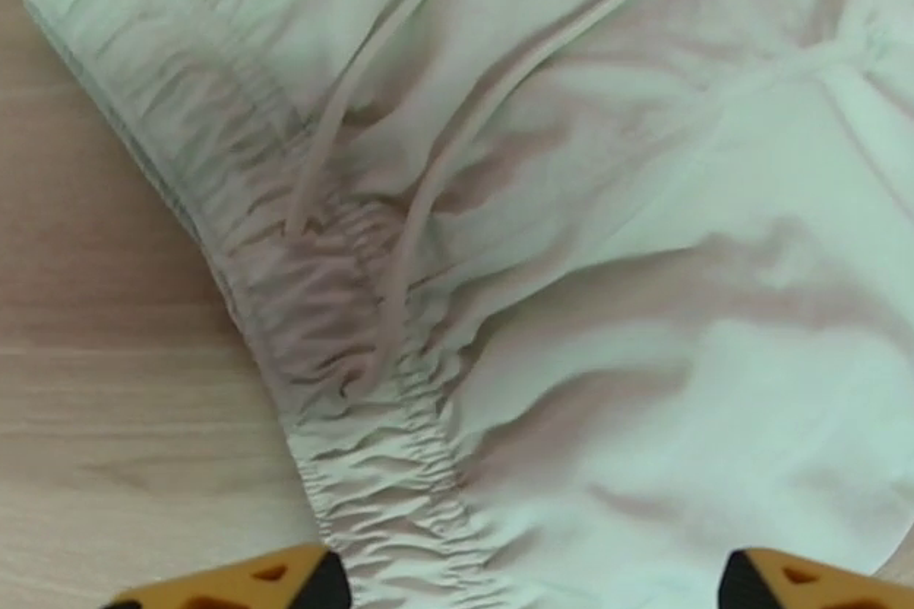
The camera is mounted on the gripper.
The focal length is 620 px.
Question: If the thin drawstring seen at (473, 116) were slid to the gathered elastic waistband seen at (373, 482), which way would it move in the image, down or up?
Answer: Down.

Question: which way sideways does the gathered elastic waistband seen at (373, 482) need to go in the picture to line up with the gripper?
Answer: Right.

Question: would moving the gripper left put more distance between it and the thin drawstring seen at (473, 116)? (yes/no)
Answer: No.

